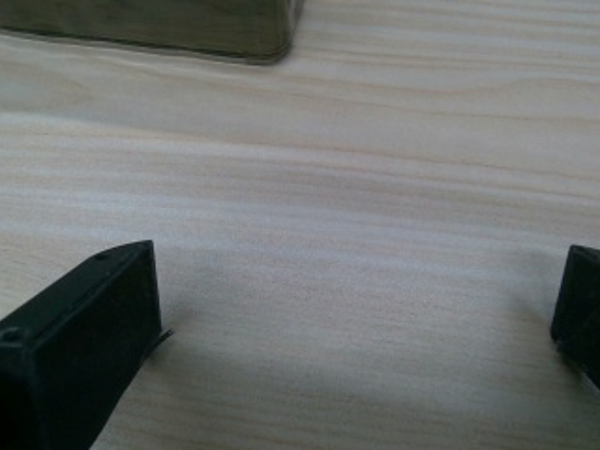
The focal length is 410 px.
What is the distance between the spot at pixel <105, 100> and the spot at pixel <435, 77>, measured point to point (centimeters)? 14.1
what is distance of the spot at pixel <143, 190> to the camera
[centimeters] 15.5
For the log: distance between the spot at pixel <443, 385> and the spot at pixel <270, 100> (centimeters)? 12.5
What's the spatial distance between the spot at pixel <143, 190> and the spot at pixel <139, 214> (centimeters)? 1.0
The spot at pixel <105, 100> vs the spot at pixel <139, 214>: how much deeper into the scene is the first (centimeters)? 2.5
